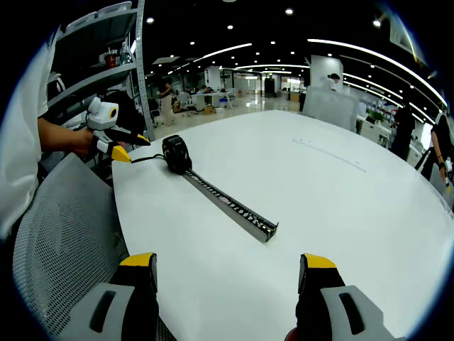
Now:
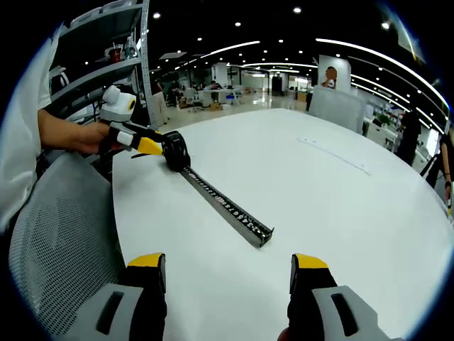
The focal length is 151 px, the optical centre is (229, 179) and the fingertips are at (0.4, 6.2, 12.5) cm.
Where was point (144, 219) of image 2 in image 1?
[150, 221]
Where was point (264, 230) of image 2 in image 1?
[269, 226]
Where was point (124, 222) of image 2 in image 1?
[129, 225]
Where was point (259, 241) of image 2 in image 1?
[266, 235]
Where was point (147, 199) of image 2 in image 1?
[151, 202]
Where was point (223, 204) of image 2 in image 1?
[228, 204]
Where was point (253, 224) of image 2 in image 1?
[258, 221]
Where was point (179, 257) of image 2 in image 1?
[179, 258]
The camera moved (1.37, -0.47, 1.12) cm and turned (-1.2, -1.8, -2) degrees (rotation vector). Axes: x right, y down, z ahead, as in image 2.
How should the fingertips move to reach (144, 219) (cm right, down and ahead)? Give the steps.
In image 1: (150, 221)
Lens distortion: too large to triangulate
Depth by eye ≈ 22.8 cm
Right of the camera ≈ -15.1 cm
Down from the camera ≈ 7.1 cm
From the fingertips = (right, down, depth) − fingertips = (-15.1, 7.1, 22.8) − (0.4, 6.2, 12.5) = (-15.5, 0.9, 10.3) cm
Between the fingers? no
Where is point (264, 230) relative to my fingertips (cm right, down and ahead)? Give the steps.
In image 1: (269, 226)
Lens distortion: small
Corrected for the turn = (269, 226) rotated by (1.2, 1.8, 2) degrees = (272, 224)
Shift in x = 272 − 264 = 8 px, too small to triangulate
Depth by eye ≈ 18.7 cm
Right of the camera ≈ 4.6 cm
Down from the camera ≈ 6.7 cm
From the fingertips = (right, down, depth) − fingertips = (4.6, 6.7, 18.7) − (0.4, 6.2, 12.5) = (4.2, 0.5, 6.2) cm
Between the fingers? no
